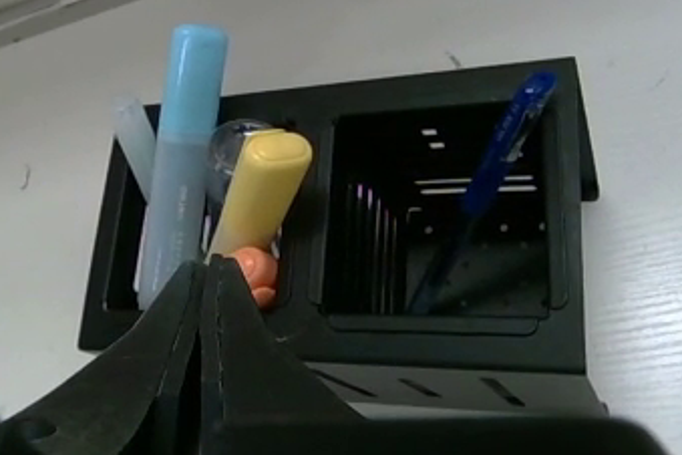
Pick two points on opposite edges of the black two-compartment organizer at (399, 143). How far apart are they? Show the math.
True span ≈ 10.0 cm
Opposite edges: (281, 268), (581, 235)
Span in pixels = √((581 − 281)² + (268 − 235)²) = 302 px
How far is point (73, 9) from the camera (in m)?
0.589
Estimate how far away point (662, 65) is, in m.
0.380
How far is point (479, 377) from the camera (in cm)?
25.6
